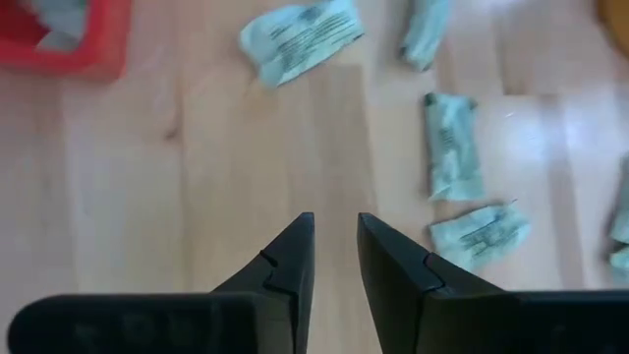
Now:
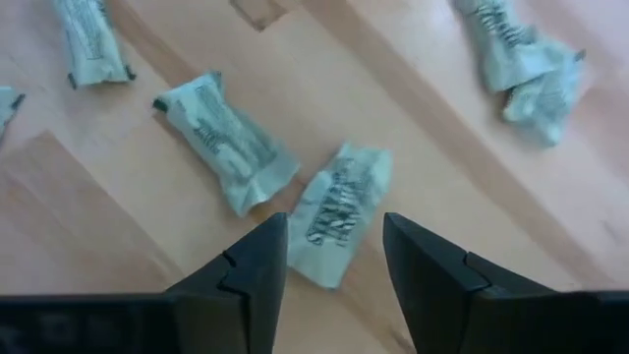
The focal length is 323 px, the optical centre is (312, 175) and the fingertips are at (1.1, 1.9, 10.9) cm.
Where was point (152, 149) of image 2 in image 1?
[406, 122]
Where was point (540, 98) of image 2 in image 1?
out of view
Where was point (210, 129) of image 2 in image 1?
[453, 136]
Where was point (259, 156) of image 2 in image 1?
[466, 172]
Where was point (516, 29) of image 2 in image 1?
out of view
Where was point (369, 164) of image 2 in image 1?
[517, 225]
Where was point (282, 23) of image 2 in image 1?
[519, 99]
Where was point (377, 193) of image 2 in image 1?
[512, 244]
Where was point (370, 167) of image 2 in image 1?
[516, 227]
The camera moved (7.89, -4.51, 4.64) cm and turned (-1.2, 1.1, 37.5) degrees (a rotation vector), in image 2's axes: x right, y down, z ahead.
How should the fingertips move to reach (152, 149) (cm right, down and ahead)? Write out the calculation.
Same point in image 1: (406, 122)
Lens distortion: small
Corrected for the turn = (406, 122) rotated by (1.2, -1.1, -37.5) degrees = (346, 71)
Parallax in x = 346 − 152 = 194 px
Pixels from centre = 346 − 312 = 34 px
Depth = (focal length × move right − pixels from centre × move ahead) / parallax = (323 × 7.89 − 34 × 4.64) / 194 = (2548.47 − 157.76) / 194 = 2390.71 / 194 = 12.3 cm
Right of the camera = (x − centre x) × depth / focal length = (152 − 312) × 12.3 / 323 = -6.1 cm
Down from the camera = (y − centre y) × depth / focal length = (149 − 175) × 12.3 / 323 = -1.0 cm
From the fingertips = (right, down, depth) − fingertips = (-6.1, -1.0, 12.3) − (1.1, 1.9, 10.9) = (-7.2, -2.9, 1.4) cm
If I closed now, would that point be between the fingertips? no
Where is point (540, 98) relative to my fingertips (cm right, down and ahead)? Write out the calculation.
Same point in image 1: out of view, so can't triangulate
Depth by eye ≈ 14.7 cm
Right of the camera = (x − centre x) × depth / focal length = (540 − 312) × 14.7 / 323 = 10.4 cm
Down from the camera = (y − centre y) × depth / focal length = (98 − 175) × 14.7 / 323 = -3.5 cm
From the fingertips = (right, down, depth) − fingertips = (10.4, -3.5, 14.7) − (1.1, 1.9, 10.9) = (9.3, -5.4, 3.8) cm
If I closed now, would that point be between the fingertips? no
